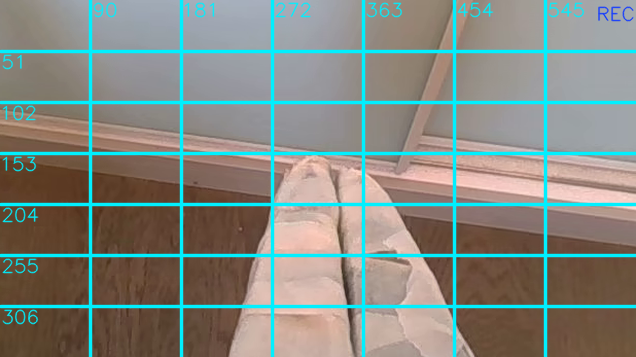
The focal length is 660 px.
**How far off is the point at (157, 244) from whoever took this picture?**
30 in

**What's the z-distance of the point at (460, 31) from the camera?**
22 in

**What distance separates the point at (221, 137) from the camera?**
30 in

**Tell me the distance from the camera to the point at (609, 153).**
27 in

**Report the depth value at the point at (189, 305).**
29 in

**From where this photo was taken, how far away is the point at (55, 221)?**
30 in

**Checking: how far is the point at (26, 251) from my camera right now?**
29 in

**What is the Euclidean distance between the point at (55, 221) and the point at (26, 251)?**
2 in

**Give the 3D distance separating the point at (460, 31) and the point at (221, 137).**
12 in

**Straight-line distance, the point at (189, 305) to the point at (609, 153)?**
19 in

